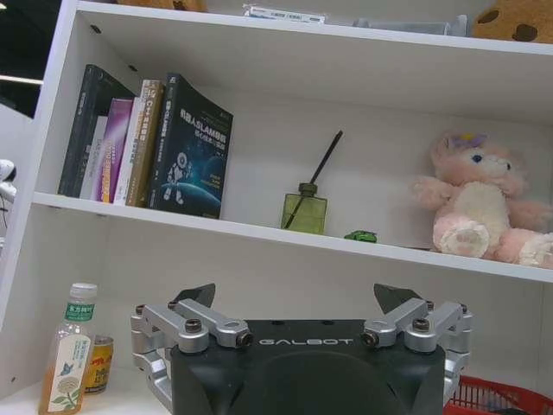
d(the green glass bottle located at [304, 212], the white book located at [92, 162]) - 41.1 cm
